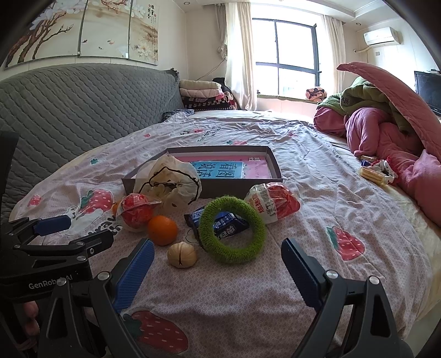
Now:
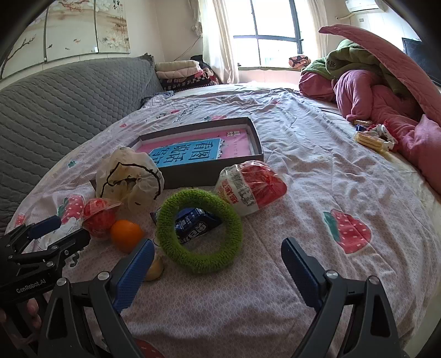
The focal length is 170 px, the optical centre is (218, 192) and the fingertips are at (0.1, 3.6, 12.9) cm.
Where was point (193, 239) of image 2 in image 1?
[223, 239]
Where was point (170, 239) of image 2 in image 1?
[210, 233]
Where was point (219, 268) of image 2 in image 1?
[246, 260]
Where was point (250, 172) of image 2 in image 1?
[275, 190]
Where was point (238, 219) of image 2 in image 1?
[263, 224]
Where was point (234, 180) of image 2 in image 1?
[262, 195]
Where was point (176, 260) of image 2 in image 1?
[214, 250]
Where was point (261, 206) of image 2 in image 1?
[279, 218]
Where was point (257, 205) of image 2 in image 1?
[276, 216]
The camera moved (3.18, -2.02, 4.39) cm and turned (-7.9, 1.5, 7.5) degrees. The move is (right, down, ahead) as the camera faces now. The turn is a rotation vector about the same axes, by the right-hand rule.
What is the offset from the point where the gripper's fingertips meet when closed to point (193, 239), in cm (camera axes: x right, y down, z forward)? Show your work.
Same point in image 1: (223, 239)
Lens distortion: small
With the camera's turn undone = (223, 239) rotated by (7.9, -1.5, -7.5) degrees = (223, 214)
Disparity in x = 223 - 193 = 30 px
Pixels from centre = 223 - 218 = 5 px
Depth = (focal length × move right - pixels from centre × move ahead) / disparity = (170 × 3.18 - 5 × 4.39) / 30 = (540.6 - 21.95) / 30 = 518.65 / 30 = 17.3 cm
Right of the camera ≈ -2.7 cm
Down from the camera ≈ 5.0 cm
Offset = (right, down, depth) - fingertips = (-2.7, 5.0, 17.3) - (0.1, 3.6, 12.9) = (-2.8, 1.4, 4.4) cm
Between the fingers? no
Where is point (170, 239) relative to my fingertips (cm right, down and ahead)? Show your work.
Same point in image 1: (210, 233)
Lens distortion: too large to triangulate
Estimated depth ≈ 13.6 cm
Right of the camera ≈ -4.1 cm
Down from the camera ≈ 3.9 cm
Offset = (right, down, depth) - fingertips = (-4.1, 3.9, 13.6) - (0.1, 3.6, 12.9) = (-4.2, 0.3, 0.7) cm
Between the fingers? maybe
